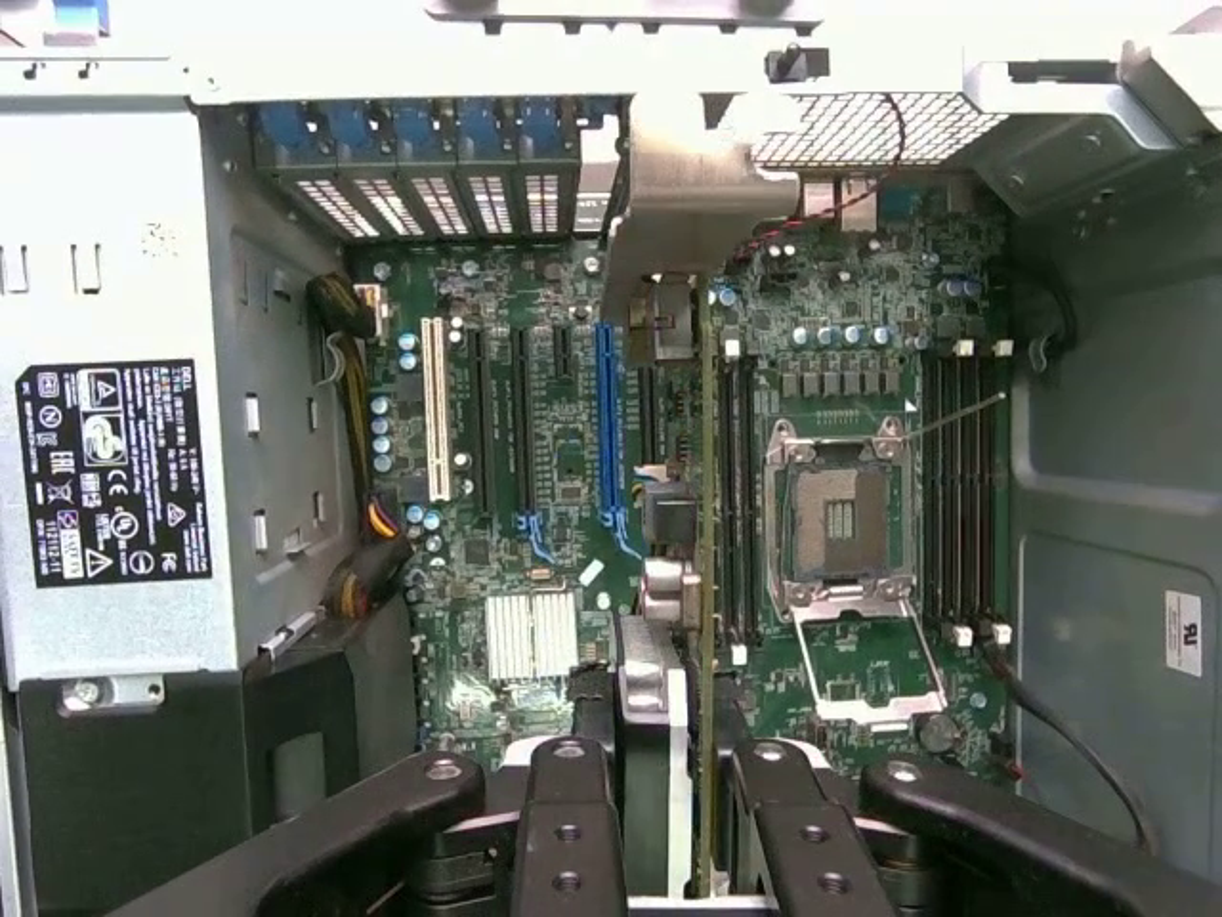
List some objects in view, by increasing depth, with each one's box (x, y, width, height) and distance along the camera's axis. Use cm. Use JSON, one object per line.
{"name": "green motherboard", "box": [349, 187, 659, 589], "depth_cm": 36.6}
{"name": "silver heatsink", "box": [485, 592, 94, 90], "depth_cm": 37.0}
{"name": "metal CPU socket", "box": [783, 466, 107, 117], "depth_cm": 37.9}

